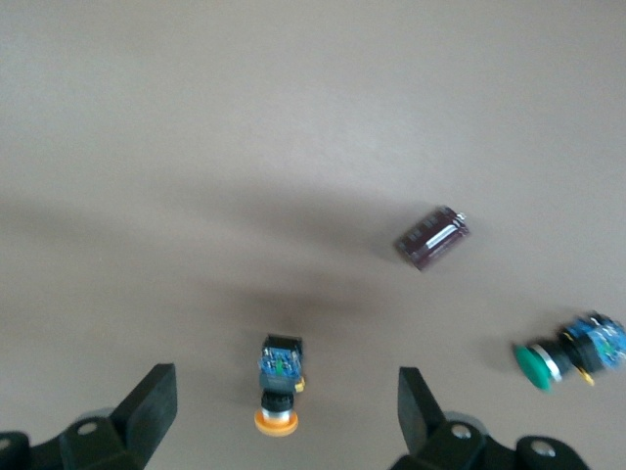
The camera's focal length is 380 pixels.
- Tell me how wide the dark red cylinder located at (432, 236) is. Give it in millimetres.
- approx. 31 millimetres
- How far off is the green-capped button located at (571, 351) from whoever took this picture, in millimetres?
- approx. 308 millimetres
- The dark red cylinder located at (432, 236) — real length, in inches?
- approx. 2.2 inches
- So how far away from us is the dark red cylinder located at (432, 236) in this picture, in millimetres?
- approx. 299 millimetres
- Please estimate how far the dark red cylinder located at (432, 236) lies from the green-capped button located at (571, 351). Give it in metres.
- approx. 0.151 metres
